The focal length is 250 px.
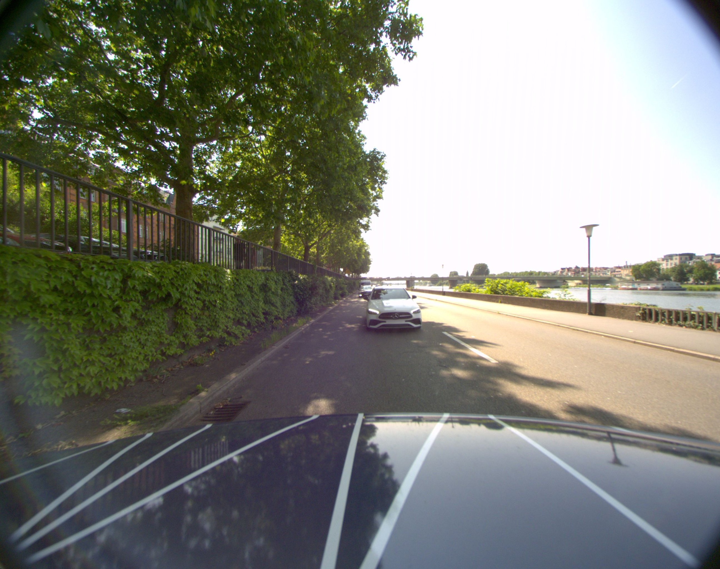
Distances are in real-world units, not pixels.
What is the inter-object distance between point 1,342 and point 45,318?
0.33m

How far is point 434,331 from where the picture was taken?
845 cm

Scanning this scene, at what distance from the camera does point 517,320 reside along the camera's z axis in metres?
11.1

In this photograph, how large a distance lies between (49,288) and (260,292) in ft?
17.2

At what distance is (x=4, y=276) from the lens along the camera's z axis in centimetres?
232

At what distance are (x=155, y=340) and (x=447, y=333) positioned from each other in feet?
24.3

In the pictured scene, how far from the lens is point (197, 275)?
4.91 meters

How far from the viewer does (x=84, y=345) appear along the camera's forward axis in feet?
10.1

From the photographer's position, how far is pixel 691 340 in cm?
686

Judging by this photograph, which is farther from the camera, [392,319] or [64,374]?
[392,319]

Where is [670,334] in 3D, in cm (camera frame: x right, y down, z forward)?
(924, 141, 757)

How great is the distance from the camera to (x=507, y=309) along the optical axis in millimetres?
14893

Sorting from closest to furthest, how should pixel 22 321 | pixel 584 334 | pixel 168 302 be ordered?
pixel 22 321, pixel 168 302, pixel 584 334

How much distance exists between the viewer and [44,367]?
263cm

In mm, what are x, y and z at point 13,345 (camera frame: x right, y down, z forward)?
(-3382, 565, 2459)

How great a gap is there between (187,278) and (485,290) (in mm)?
21906

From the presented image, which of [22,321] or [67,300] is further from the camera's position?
[67,300]

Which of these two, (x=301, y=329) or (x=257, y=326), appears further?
(x=301, y=329)

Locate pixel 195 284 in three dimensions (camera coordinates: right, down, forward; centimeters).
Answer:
(-323, -5, 492)

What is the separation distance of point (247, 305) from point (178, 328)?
8.15 ft

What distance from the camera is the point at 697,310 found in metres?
8.40

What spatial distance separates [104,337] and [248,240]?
81.0ft

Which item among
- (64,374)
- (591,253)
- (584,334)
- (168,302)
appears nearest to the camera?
(64,374)
